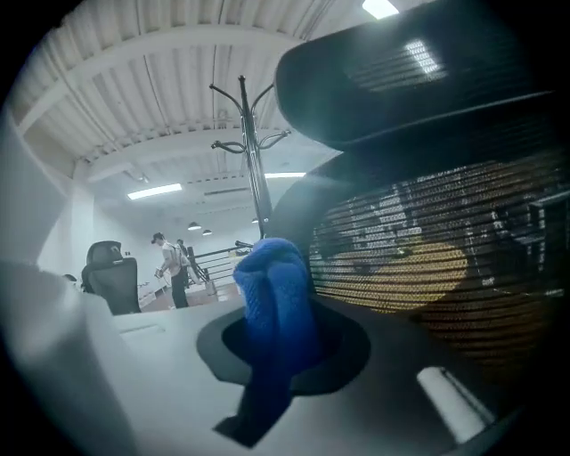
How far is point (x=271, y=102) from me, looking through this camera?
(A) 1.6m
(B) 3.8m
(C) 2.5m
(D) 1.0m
A
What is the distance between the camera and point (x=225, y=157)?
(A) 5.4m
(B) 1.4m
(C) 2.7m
C
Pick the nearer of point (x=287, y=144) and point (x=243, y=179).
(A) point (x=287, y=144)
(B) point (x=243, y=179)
A
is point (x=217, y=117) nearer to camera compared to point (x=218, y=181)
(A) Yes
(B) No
A
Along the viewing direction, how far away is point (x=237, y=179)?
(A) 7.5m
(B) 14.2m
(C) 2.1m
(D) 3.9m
D
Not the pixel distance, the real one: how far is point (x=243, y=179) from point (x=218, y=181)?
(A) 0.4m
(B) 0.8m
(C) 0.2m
B
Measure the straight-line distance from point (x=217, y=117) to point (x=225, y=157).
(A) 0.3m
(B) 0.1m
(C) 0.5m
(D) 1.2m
D
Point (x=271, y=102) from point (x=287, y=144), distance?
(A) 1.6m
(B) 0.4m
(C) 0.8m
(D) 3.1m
C
